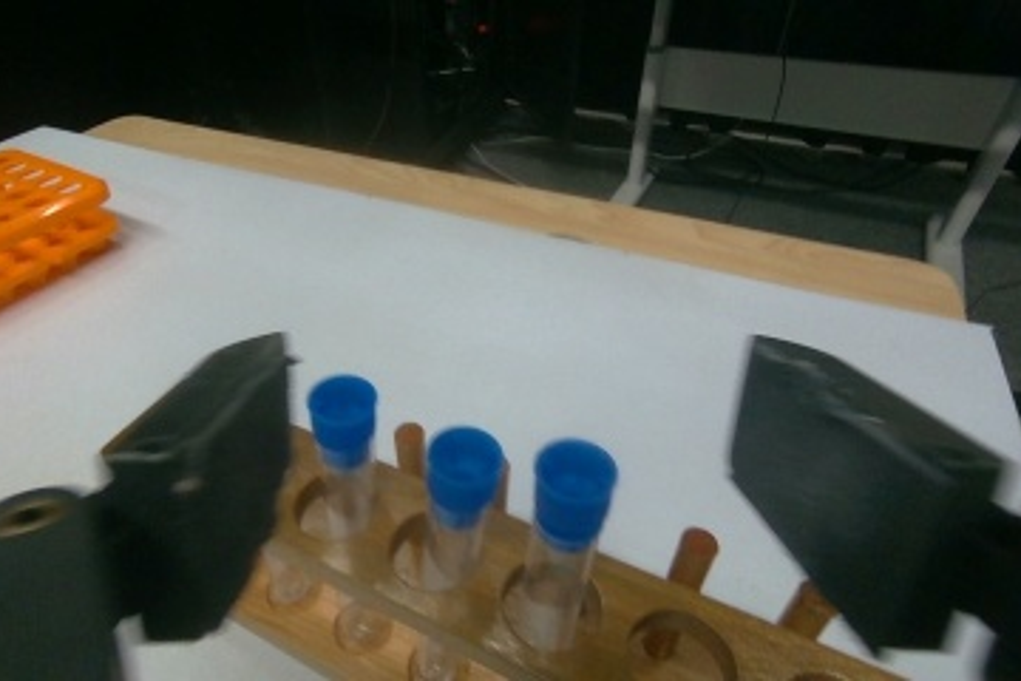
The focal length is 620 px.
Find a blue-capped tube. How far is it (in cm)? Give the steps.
Location: (574, 463)
Edge pixels: (532, 538), (595, 554)
Size in pixels = √((595 − 532)² + (554 − 538)²) = 65 px
True size ≈ 1.3 cm
Depth = focal length × true size / size in pixels = 620 × 1.3 / 65 = 12.4 cm
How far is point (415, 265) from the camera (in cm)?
40.5
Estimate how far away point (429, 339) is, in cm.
34.8
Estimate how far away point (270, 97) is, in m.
1.66
